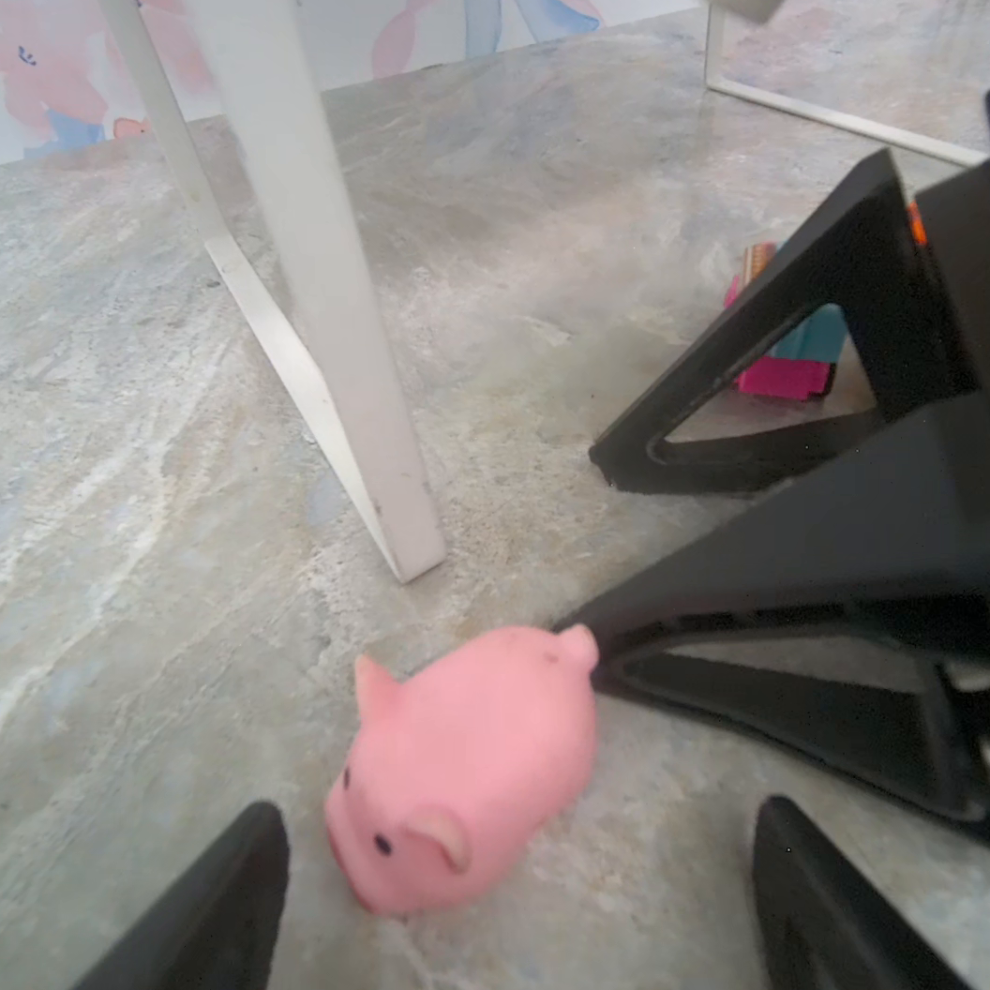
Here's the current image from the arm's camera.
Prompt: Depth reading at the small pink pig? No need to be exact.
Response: roughly 4 in

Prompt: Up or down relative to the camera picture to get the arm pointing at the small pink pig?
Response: up

